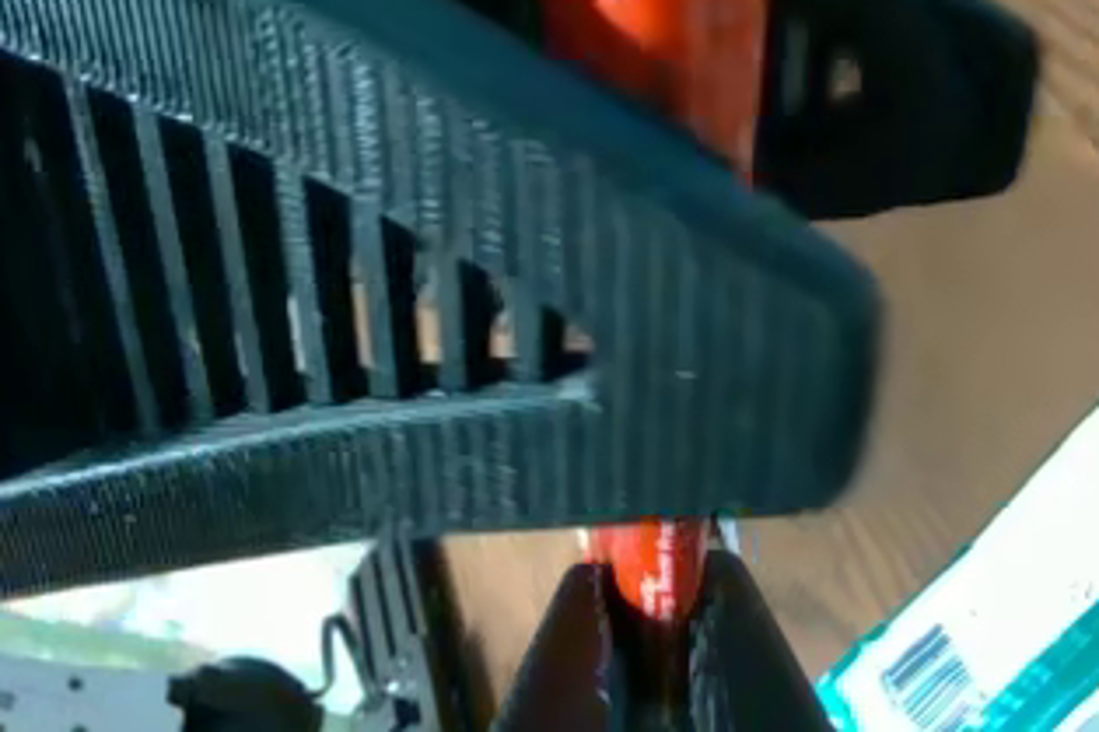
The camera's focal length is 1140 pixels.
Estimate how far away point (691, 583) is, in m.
0.085
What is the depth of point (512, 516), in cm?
7.0
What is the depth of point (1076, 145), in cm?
44.7
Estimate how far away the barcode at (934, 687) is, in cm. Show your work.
Real size ≈ 3.0 cm
Edge pixels: (907, 647), (960, 725)
Size in pixels = √((960 - 907)² + (725 - 647)²) = 94 px
Depth = focal length · real size / size in pixels = 1140 · 3.0 / 94 = 36.4 cm
